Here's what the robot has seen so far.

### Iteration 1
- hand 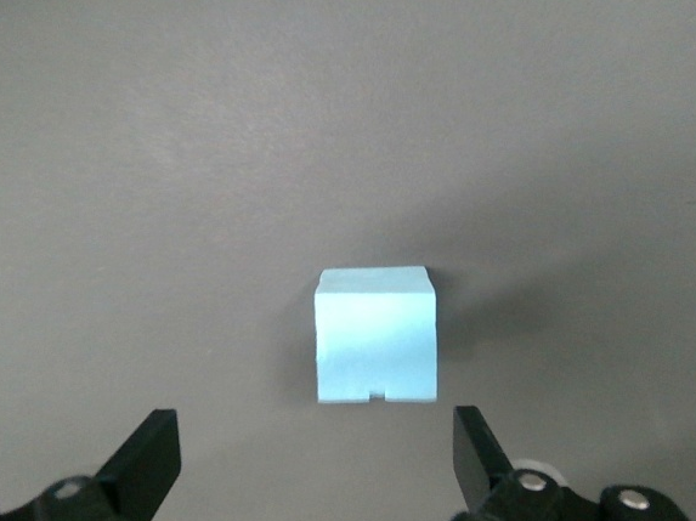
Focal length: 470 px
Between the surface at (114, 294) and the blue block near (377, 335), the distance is 17.5 cm.
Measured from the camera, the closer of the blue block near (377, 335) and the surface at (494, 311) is the blue block near (377, 335).
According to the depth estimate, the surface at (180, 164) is 27.9 cm from the camera.

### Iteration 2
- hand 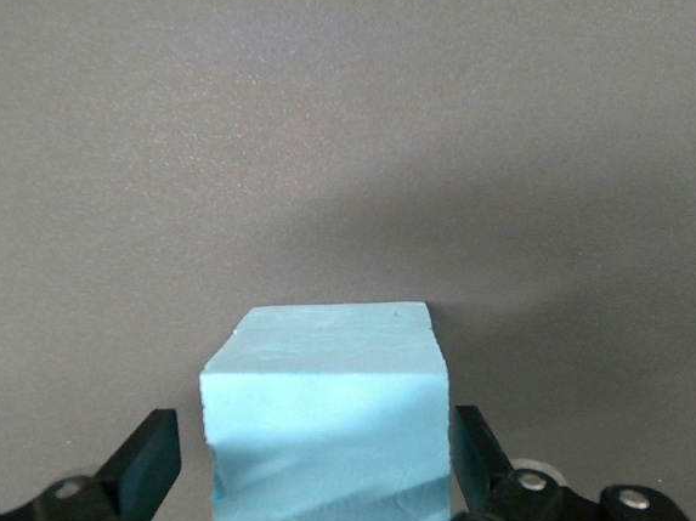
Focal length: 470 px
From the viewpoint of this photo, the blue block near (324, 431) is 11.1 cm away.
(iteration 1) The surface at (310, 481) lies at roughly 30.9 cm from the camera.
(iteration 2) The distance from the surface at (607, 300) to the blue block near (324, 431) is 10.8 cm.
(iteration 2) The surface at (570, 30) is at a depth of 14.6 cm.
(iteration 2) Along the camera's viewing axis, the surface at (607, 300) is 15.9 cm out.
